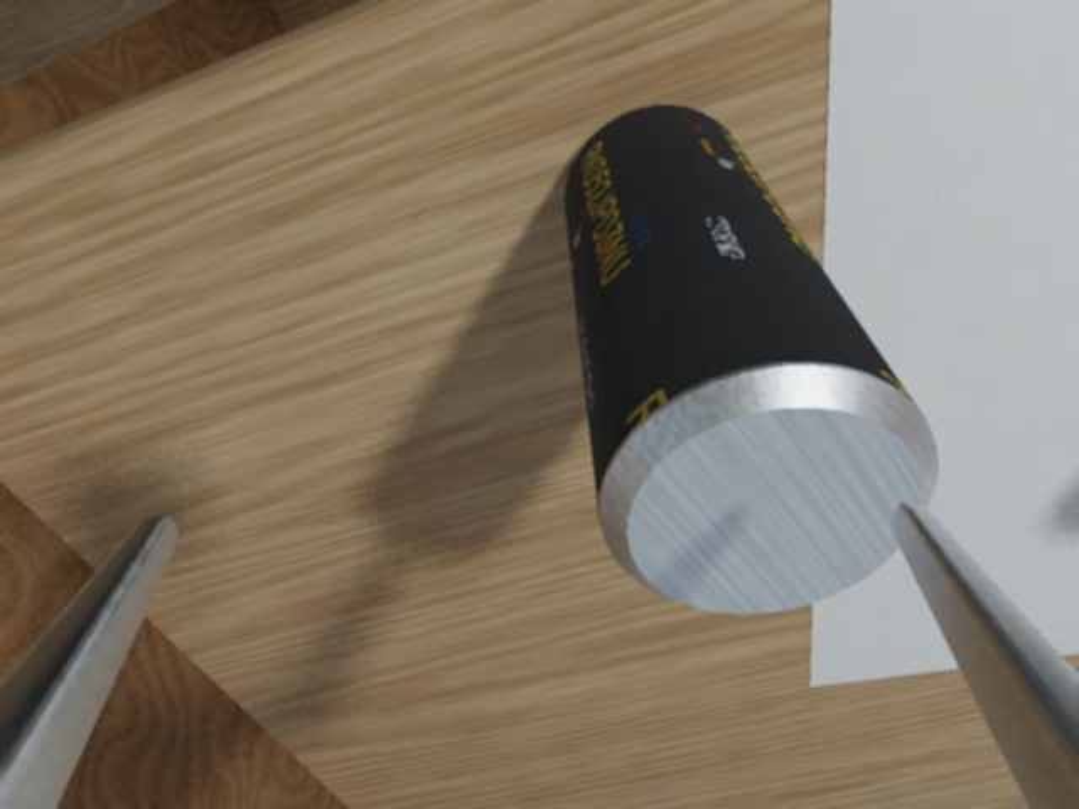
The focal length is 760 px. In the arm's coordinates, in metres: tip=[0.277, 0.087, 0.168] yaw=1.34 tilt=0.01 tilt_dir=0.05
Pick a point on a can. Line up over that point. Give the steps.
Can: at (727, 380)
Going straight down, the gripper lands at: (527, 119)
Offset right in the image ~ 0.027 m
Offset up in the image ~ 0.002 m
Image right, in the arm's axes = (cos(yaw), sin(yaw)) = (cos(1.34), sin(1.34)) = (0.229, 0.973)
Image up, in the arm's axes = (-sin(yaw), cos(yaw)) = (-0.973, 0.229)
Move = offset right * image right + offset up * image up = 0.027 * (0.229, 0.973) + 0.002 * (-0.973, 0.229) = (0.004, 0.027) m
Goal = tip + move = (0.277, 0.087) + (0.004, 0.027) = (0.281, 0.114) m
Length of the move = sqrt(0.004**2 + 0.027**2) = 0.027 m
Already lined up (within 0.02 m)? 0.027 >= 0.02, so no
